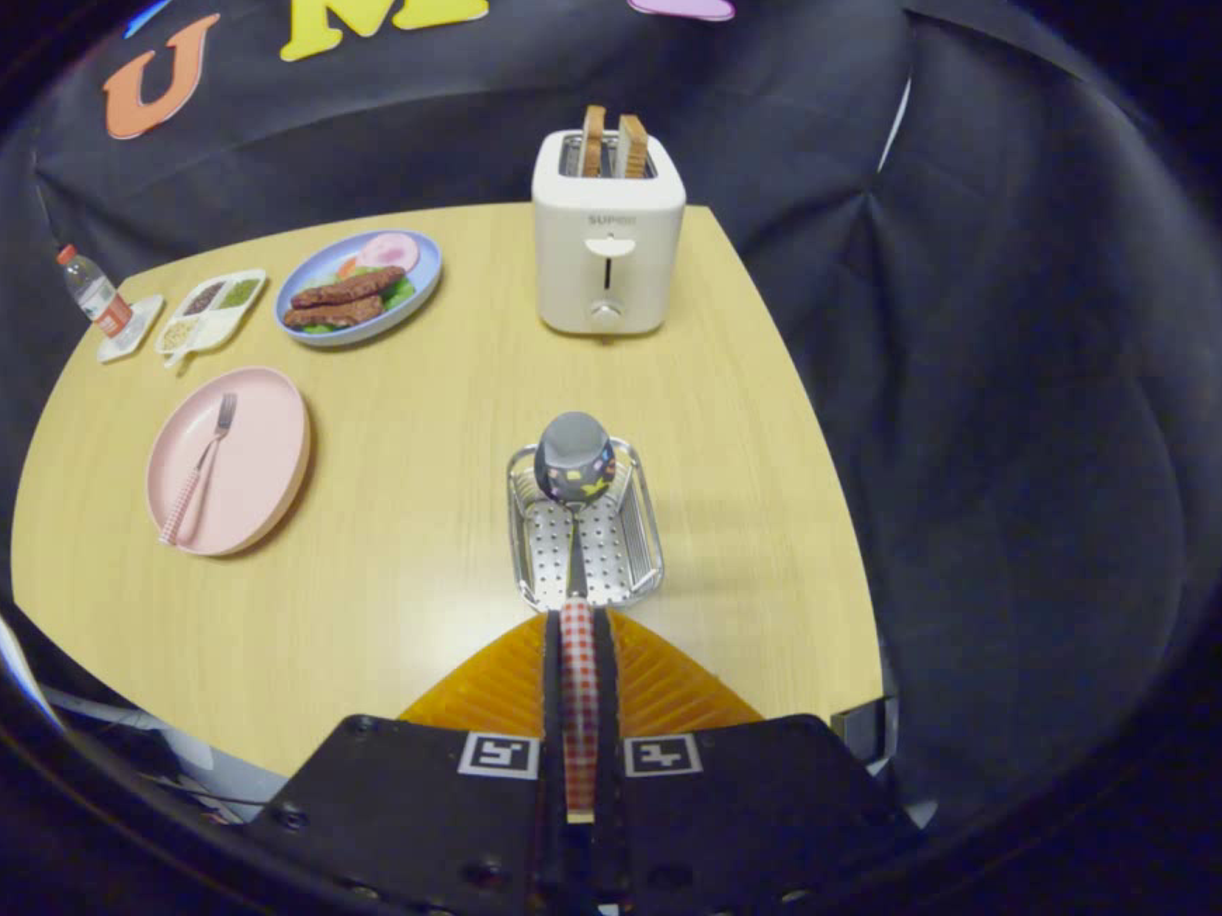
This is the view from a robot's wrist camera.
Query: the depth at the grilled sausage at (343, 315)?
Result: 39.5 centimetres
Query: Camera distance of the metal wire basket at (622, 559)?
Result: 29.6 centimetres
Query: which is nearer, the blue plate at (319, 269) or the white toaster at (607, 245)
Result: the white toaster
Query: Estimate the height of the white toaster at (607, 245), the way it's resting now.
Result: 17.8 centimetres
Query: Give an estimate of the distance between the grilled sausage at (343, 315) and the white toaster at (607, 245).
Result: 27.2 centimetres
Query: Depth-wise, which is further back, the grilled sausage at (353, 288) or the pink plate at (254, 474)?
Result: the grilled sausage
